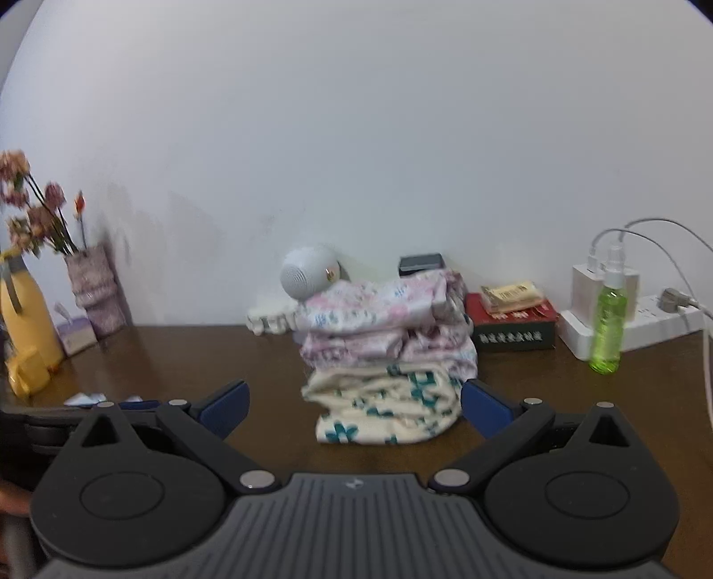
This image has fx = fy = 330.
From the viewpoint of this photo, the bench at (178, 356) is 50.2 centimetres away.
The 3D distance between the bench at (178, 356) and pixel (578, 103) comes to 70.2 centimetres.
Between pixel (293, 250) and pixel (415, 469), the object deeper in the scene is pixel (293, 250).
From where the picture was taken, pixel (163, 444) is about 7.1 centimetres away.
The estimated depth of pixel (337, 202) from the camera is 46.0 centimetres.
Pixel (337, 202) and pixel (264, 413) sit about 30.0 centimetres from each other.
